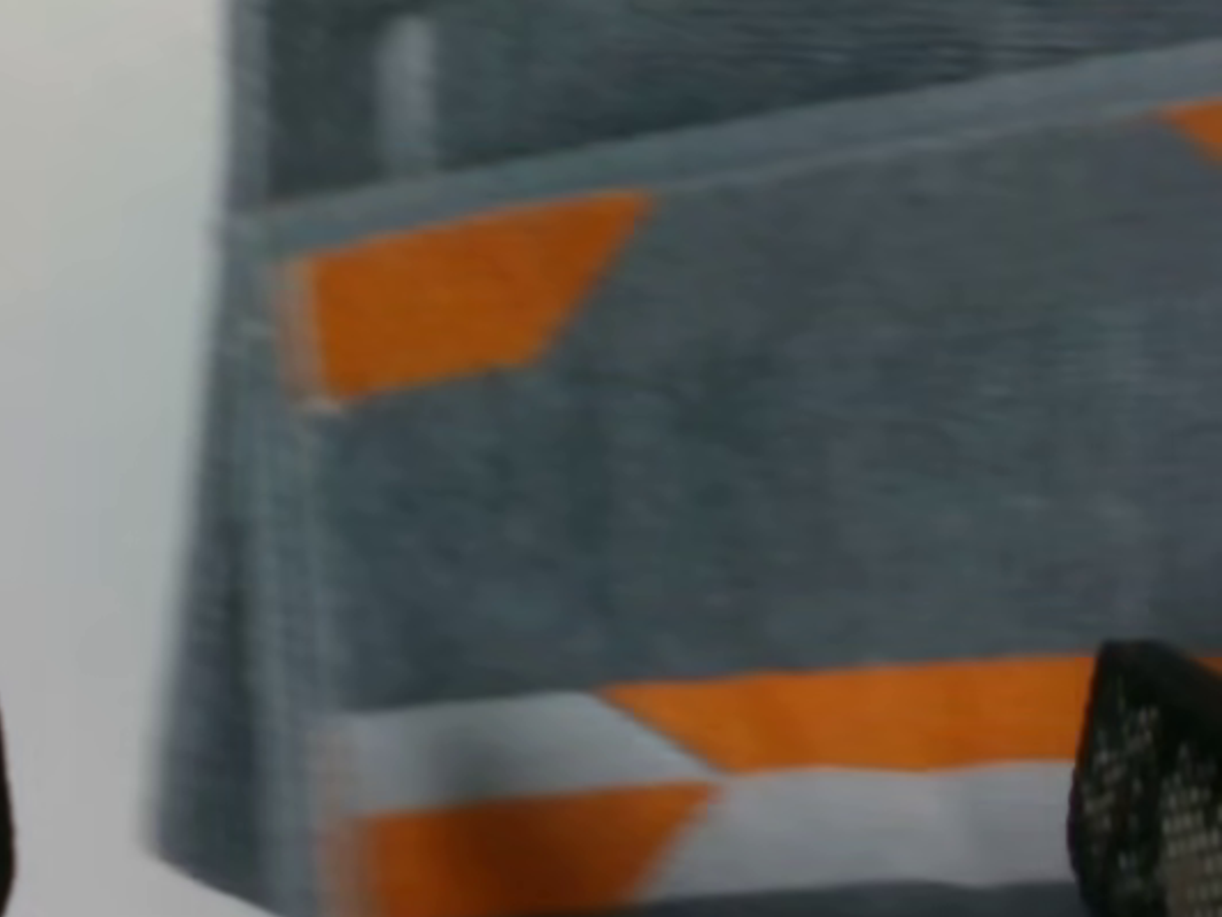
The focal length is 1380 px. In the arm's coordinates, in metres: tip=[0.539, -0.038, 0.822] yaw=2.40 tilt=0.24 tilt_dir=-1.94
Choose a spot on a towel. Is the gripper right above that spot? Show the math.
Towel: pixel (720, 426)
Spot straight below the gripper: (567, 514)
Offset right in the picture ≈ 0.022 m
Offset up in the picture ≈ 0.015 m
Picture right, in the arm's axes = (cos(yaw), sin(yaw)) = (cos(2.40), sin(2.40)) = (-0.737, 0.675)
Picture up, in the arm's axes = (-sin(yaw), cos(yaw)) = (-0.675, -0.737)
Move = offset right · picture right + offset up · picture up = 0.022 · (-0.737, 0.675) + 0.015 · (-0.675, -0.737) = (-0.026, 0.004) m
Goal = tip + move = (0.539, -0.038) + (-0.026, 0.004) = (0.513, -0.034) m
Distance to move = √((-0.026)² + 0.004²) = 0.026 m
Lined up (within 0.02 m)? 0.026 ≥ 0.02, so no
